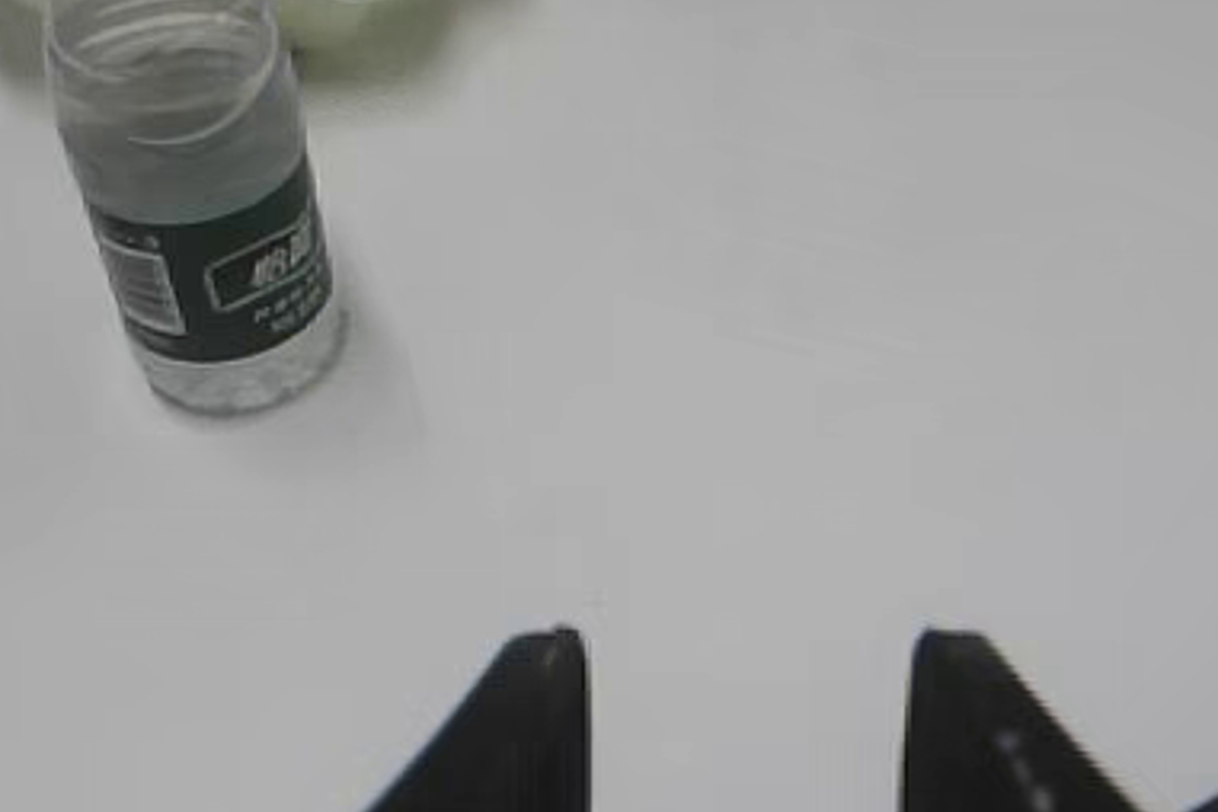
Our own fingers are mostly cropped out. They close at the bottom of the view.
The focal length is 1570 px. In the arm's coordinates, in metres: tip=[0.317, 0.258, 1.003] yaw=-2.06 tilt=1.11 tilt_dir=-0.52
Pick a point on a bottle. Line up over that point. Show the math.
Bottle: at (171, 71)
Where the gripper would land: below the picture
Gap right in the picture ~ -0.124 m
Gap up in the picture ~ 0.239 m
Picture right, in the arm's axes = (cos(yaw), sin(yaw)) = (cos(-2.06), sin(-2.06)) = (-0.470, -0.883)
Picture up, in the arm's axes = (-sin(yaw), cos(yaw)) = (0.883, -0.470)
Move = gap right * picture right + gap up * picture up = -0.124 * (-0.470, -0.883) + 0.239 * (0.883, -0.470) = (0.269, -0.003) m
New position = tip + move = (0.317, 0.258) + (0.269, -0.003) = (0.586, 0.255) m
Distance to move = sqrt(0.269**2 + (-0.003)**2) = 0.269 m
Lined up before moving (within 0.02 m)? 0.269 >= 0.02, so no
